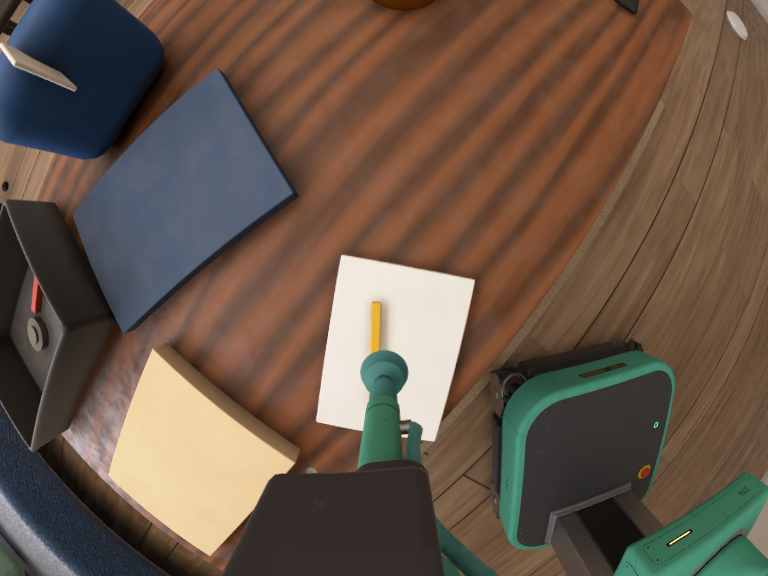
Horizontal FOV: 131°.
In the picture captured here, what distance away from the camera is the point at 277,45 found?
1.182 feet

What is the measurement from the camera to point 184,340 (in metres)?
0.41

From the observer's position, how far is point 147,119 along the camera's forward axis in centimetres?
37.3

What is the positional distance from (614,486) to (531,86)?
0.97m

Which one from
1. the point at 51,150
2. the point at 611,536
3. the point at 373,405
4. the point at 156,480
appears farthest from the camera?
the point at 611,536

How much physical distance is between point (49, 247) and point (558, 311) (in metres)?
1.15

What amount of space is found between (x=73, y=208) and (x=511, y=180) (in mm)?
690

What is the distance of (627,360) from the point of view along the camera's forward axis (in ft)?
2.21

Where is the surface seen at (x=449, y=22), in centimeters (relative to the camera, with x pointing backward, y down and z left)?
(-35.4, -36.3, -9.0)

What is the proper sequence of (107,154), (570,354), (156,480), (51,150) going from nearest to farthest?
(51,150) → (107,154) → (156,480) → (570,354)

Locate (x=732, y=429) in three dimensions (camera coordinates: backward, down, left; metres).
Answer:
(-0.931, 0.723, -1.780)

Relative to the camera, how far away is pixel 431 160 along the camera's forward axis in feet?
1.25

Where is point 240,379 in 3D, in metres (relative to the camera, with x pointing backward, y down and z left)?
(-0.417, 0.125, 0.195)

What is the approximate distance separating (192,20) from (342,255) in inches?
18.32

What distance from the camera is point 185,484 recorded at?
1.336 ft

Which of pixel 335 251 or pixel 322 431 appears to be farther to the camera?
pixel 322 431

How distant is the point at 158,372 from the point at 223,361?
0.329ft

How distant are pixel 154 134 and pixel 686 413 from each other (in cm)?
180.4

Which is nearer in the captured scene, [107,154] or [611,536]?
[107,154]

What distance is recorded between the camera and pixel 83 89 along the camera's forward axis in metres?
0.24

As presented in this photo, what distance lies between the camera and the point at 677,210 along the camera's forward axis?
81.8 cm

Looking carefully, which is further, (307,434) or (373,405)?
(307,434)

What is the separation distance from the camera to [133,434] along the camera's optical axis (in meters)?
0.40
